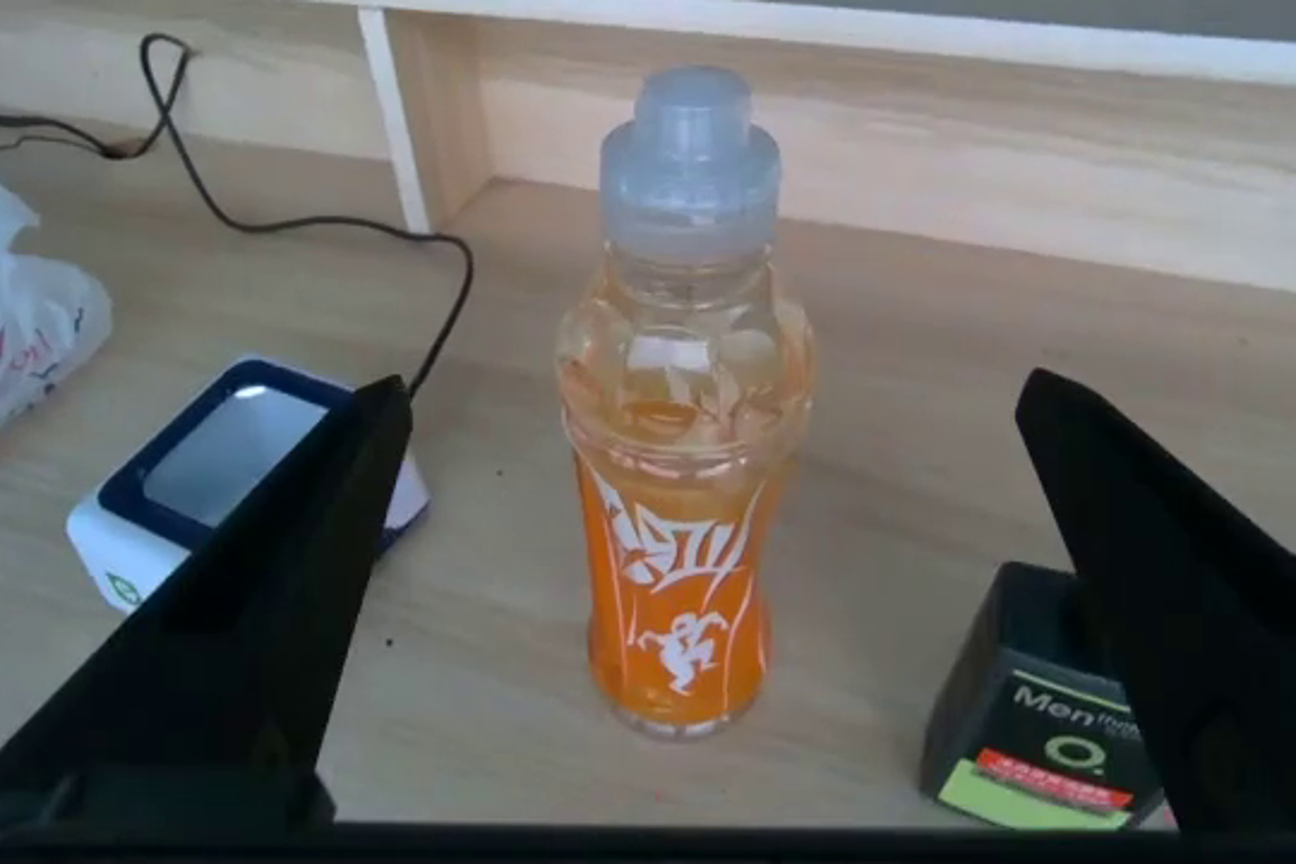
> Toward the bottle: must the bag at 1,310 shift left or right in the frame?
Right.
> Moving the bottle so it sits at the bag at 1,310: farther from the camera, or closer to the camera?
Farther.
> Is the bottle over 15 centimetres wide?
Nope.
